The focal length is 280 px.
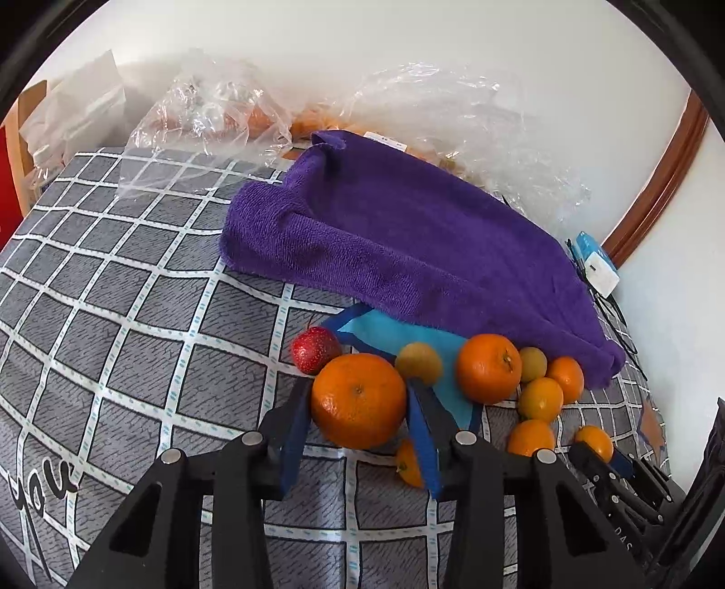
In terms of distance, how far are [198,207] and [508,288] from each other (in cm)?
27.4

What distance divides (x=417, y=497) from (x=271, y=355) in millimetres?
98

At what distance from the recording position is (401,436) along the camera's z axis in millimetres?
126

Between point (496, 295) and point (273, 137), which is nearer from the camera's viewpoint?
point (496, 295)

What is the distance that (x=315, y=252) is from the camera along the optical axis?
0.477 feet

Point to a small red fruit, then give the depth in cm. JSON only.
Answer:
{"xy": [316, 350], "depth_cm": 12.2}

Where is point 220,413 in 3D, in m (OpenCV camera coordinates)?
(-0.058, 0.042, 0.103)

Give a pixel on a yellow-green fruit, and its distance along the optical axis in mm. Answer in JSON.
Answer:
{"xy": [419, 363], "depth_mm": 138}

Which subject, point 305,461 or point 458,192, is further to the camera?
point 458,192

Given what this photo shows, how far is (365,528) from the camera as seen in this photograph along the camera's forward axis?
0.301 feet

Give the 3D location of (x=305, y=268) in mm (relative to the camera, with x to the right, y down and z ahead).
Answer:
(-30, -26, 153)

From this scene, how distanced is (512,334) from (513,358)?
0.136 feet

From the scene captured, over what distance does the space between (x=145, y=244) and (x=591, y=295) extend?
1.904 ft

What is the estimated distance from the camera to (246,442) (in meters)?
0.07

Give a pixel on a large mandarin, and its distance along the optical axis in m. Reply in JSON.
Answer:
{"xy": [358, 400], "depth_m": 0.099}

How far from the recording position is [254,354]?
125 mm

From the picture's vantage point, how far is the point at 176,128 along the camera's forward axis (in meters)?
0.18

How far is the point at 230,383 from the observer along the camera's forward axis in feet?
0.37

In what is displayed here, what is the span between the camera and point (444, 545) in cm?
9.5

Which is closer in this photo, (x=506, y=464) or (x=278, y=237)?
(x=506, y=464)

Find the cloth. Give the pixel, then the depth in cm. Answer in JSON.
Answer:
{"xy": [399, 331], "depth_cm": 16.6}
